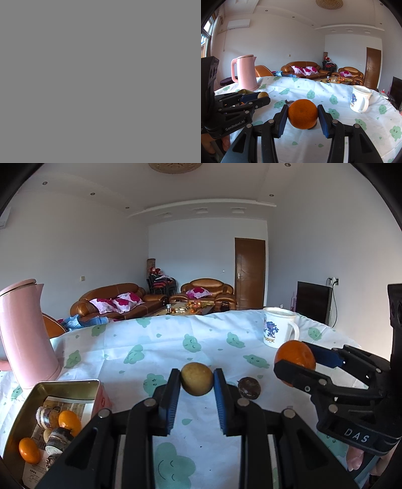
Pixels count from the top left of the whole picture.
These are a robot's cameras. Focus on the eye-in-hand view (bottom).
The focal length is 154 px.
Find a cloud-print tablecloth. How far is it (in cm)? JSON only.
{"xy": [156, 343], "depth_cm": 38.3}
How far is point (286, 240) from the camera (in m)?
2.330
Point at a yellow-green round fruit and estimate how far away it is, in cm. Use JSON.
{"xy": [197, 377], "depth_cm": 10.9}
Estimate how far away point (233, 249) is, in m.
3.728
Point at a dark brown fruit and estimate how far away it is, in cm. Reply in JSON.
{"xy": [248, 387], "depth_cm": 21.4}
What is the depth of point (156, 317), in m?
0.423
